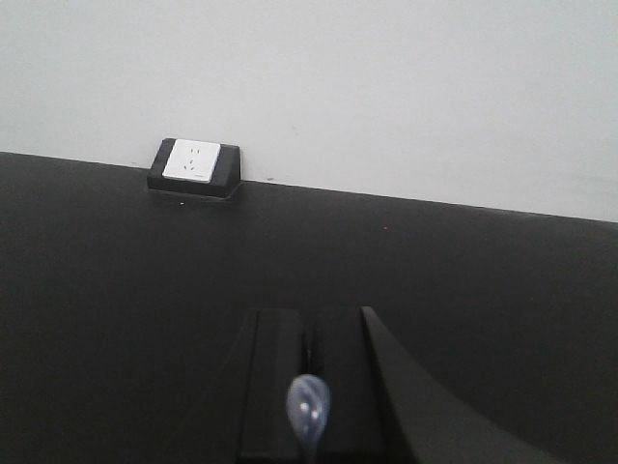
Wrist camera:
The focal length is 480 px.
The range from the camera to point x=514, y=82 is 74.3 centimetres.
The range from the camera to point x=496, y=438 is 7.0 centimetres.
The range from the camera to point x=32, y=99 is 88.2 centimetres.
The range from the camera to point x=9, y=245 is 63.9 centimetres.
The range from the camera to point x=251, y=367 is 9.4 centimetres.
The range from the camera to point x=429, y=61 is 74.9 centimetres.
